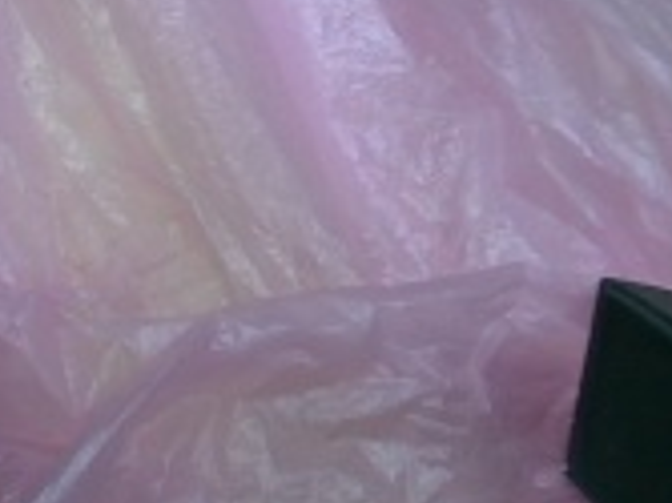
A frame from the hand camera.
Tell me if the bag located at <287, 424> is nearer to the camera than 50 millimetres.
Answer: Nope.
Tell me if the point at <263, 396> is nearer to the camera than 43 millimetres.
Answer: Nope.
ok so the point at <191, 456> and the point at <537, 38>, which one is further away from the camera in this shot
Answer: point at <537, 38>
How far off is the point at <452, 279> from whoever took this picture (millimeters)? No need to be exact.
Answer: 116
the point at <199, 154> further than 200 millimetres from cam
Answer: Nope.
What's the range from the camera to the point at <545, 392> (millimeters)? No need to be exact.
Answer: 113
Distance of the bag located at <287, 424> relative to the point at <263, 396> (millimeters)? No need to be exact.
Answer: 4
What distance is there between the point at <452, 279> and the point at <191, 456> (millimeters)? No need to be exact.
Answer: 41
